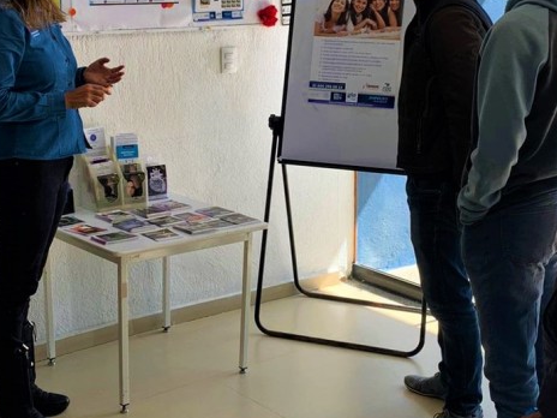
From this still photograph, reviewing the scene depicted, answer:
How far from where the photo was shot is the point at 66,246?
407 cm

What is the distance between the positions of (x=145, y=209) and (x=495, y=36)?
190 cm

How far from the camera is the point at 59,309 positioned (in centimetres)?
410

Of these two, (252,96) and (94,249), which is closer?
(94,249)

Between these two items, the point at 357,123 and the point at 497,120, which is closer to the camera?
the point at 497,120

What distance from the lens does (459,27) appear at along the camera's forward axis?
2939 millimetres

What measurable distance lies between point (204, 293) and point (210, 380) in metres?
0.74

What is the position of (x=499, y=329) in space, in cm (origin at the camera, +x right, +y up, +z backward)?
(57, -31, -265)

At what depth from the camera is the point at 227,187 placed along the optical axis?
4.55m

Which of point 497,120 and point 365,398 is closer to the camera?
point 497,120

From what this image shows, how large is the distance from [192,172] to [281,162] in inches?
17.3

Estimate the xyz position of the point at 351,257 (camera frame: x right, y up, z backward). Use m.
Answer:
(0.36, -0.24, -5.10)

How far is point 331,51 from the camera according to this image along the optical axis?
4101mm

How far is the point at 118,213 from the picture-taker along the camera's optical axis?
3.93m

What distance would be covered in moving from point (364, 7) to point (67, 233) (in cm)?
145

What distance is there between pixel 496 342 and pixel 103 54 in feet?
6.91

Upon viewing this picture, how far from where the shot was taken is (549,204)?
259 cm

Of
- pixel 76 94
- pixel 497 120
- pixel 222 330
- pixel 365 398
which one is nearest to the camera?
pixel 497 120

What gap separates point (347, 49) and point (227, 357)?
4.31 ft

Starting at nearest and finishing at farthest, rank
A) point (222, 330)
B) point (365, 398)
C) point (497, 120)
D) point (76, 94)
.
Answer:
point (497, 120) < point (76, 94) < point (365, 398) < point (222, 330)

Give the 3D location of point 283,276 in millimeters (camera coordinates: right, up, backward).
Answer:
(26, -319, -4833)

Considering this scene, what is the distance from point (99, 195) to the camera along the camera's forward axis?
3.94 meters

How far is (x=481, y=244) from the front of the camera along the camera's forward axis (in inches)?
104
